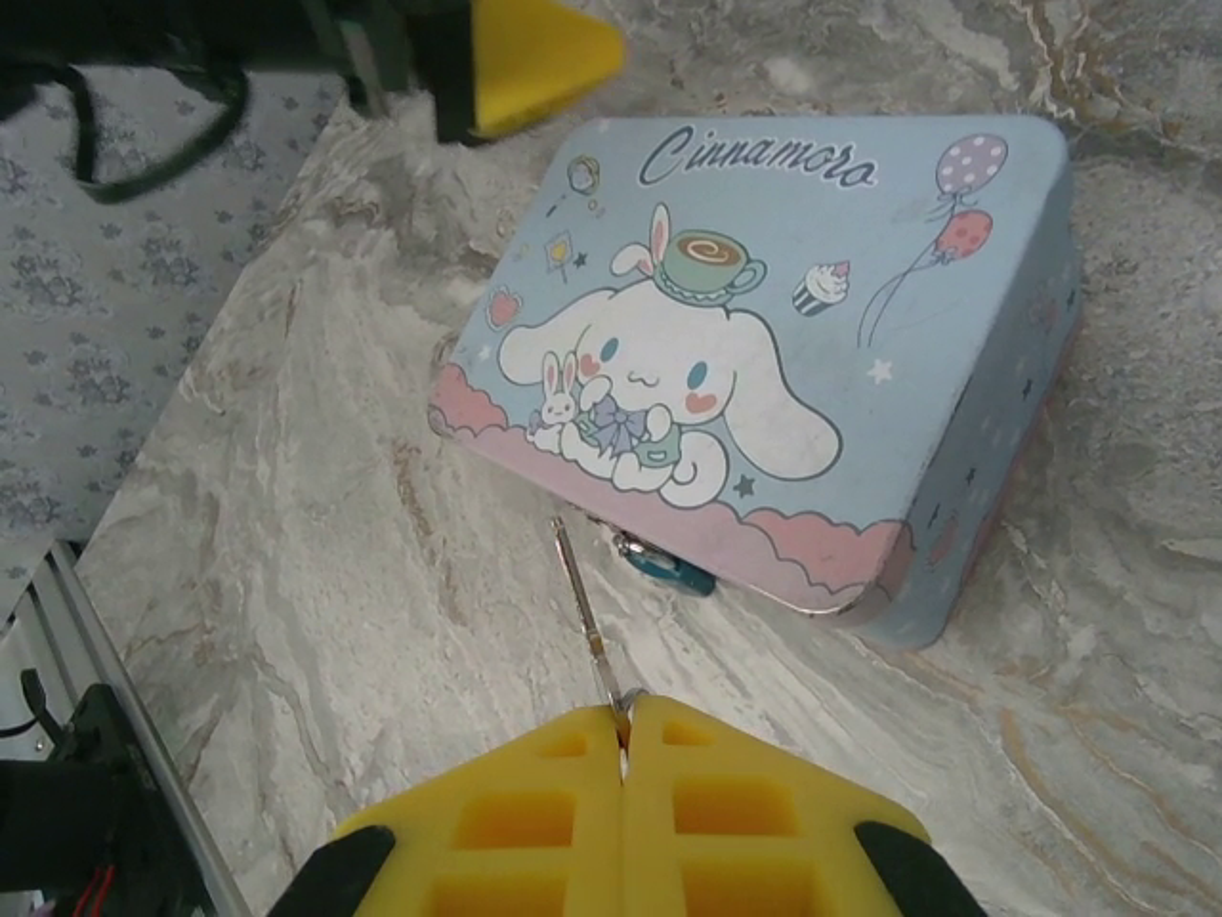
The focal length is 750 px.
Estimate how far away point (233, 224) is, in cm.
65.0
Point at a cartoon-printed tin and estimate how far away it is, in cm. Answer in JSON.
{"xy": [770, 342], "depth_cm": 19.2}
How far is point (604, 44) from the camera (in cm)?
28.2
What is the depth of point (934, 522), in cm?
17.4
